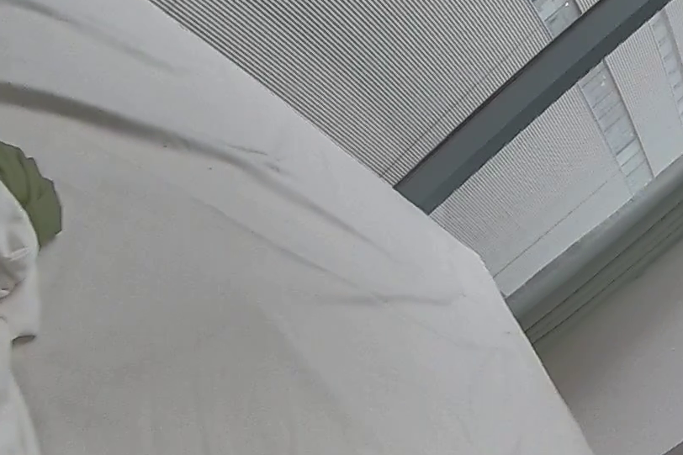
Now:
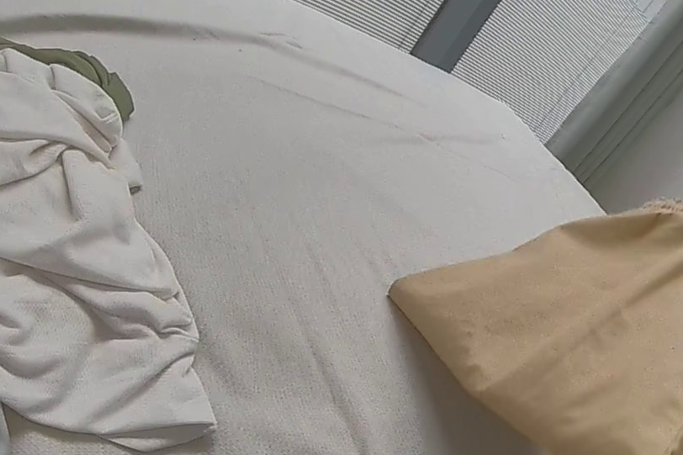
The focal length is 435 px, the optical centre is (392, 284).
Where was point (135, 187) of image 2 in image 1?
[27, 339]
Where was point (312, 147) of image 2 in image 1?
[249, 304]
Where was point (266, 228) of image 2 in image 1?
[162, 408]
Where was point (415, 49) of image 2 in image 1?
[402, 182]
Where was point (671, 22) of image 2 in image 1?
[651, 203]
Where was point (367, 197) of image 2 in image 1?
[292, 374]
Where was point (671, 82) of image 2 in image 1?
[640, 260]
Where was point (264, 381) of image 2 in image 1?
out of view
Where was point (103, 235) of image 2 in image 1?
out of view
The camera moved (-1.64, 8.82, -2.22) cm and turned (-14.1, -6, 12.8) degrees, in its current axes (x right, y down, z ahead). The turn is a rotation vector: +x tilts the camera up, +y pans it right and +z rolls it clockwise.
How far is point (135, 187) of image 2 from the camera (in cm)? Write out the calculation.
Match in image 1: (27, 339)
Lens distortion: too large to triangulate
Estimated depth ≈ 27.5 cm
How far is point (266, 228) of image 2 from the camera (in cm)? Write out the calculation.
Match in image 1: (162, 408)
Lens distortion: too large to triangulate
Estimated depth ≈ 32.7 cm
